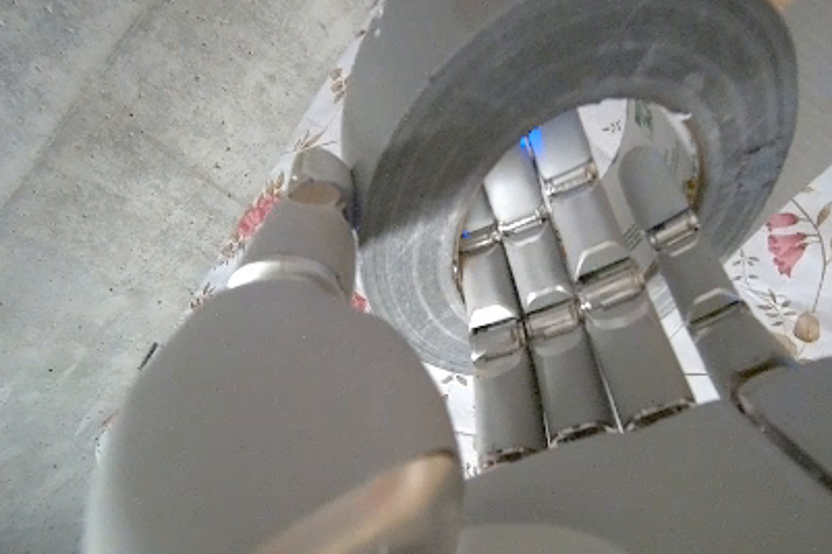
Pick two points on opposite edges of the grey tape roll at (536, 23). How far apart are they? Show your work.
Real size: about 9.3 cm
Edges: (357, 200), (772, 9)
Size in the image = sqrt((772 - 357)^2 + (200 - 9)^2) = 457 px
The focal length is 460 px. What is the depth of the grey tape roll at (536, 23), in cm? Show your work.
Depth = focal length * real size / size in the image = 460 * 9.3 / 457 = 9.4 cm
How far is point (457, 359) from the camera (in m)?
0.145
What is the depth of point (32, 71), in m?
0.595
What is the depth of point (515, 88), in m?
0.092
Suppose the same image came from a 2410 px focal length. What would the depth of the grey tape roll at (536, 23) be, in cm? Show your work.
Depth = focal length * real size / size in the image = 2410 * 9.3 / 457 = 49.0 cm
